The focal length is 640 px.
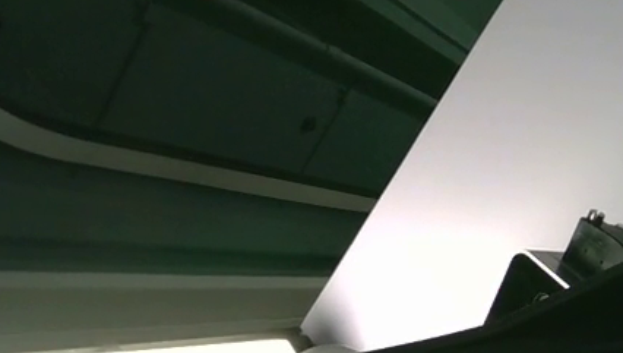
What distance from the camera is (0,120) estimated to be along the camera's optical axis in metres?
1.729

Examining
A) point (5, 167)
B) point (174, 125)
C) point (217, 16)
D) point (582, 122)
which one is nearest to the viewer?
point (582, 122)

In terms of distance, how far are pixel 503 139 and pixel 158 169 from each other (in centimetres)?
151.5

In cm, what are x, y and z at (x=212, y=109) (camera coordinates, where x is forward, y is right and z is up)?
(281.4, -43.3, 29.4)

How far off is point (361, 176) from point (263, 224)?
1.028 meters

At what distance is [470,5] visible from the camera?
10.289 ft

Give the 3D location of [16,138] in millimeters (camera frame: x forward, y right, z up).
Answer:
(1764, -816, 104)

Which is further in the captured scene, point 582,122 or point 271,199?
point 271,199

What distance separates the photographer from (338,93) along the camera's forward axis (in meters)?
3.135

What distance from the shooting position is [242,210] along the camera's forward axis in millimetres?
2649

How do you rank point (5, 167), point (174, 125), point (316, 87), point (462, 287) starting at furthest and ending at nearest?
1. point (316, 87)
2. point (174, 125)
3. point (5, 167)
4. point (462, 287)

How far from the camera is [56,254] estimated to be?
2251 millimetres

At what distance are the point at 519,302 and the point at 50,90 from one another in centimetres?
241.2

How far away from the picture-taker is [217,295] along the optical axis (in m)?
2.705

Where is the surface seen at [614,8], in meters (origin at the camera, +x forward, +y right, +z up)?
(0.699, 0.336, 0.186)

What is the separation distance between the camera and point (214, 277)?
105.33 inches

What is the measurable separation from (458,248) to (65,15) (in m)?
1.833

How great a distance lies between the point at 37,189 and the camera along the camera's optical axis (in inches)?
83.32

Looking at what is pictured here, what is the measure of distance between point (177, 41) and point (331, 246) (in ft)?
4.119

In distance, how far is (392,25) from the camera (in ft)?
9.127

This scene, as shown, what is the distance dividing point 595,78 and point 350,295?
416 millimetres

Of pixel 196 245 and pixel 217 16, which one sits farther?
pixel 196 245
